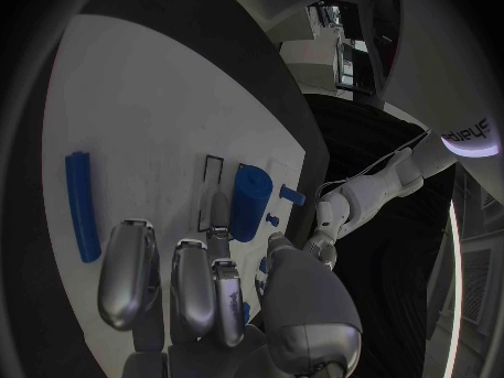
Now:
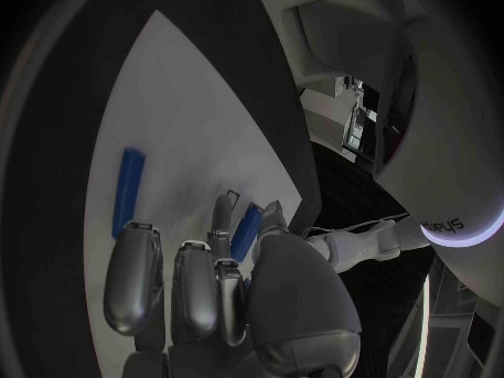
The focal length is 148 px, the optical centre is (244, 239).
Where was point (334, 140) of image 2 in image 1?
[326, 84]
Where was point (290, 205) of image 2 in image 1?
[293, 162]
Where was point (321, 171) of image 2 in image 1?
[320, 120]
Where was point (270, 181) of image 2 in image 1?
[260, 141]
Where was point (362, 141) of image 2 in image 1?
[355, 76]
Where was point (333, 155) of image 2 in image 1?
[330, 100]
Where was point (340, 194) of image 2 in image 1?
[345, 138]
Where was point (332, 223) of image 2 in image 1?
[344, 171]
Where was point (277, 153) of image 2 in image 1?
[258, 106]
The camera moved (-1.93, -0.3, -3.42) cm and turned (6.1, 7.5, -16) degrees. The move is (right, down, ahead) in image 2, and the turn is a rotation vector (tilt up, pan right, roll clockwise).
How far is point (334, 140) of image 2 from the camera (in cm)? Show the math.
In image 1: (326, 84)
Lens distortion: too large to triangulate
Depth ≈ 124.3 cm
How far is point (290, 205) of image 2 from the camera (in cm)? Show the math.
In image 1: (293, 162)
Lens distortion: too large to triangulate
Depth ≈ 31.5 cm
